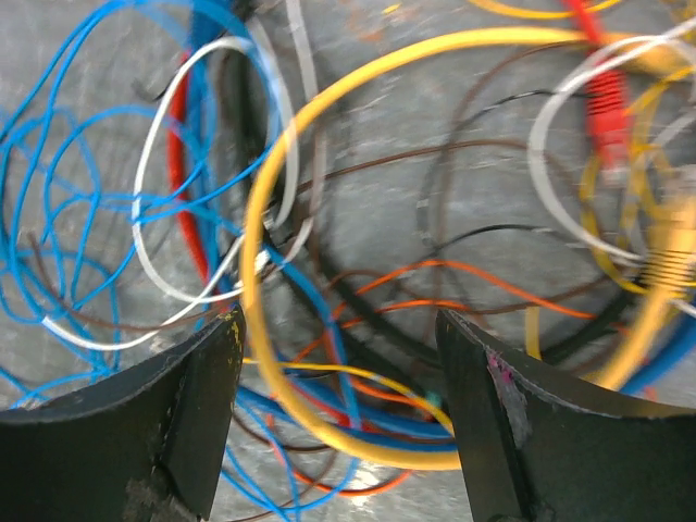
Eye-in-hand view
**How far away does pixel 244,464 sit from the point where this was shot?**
Pixel 244,464 sits about 19.4 centimeters away.

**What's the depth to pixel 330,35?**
18.2 centimeters from the camera.

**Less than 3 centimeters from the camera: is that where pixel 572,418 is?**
Nope

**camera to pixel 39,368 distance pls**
Roughly 20.2 centimeters.

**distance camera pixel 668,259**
The camera is 14.8 centimeters from pixel 668,259.

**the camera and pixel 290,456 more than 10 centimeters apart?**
Yep

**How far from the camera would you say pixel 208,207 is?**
The camera is 17.3 centimeters from pixel 208,207.

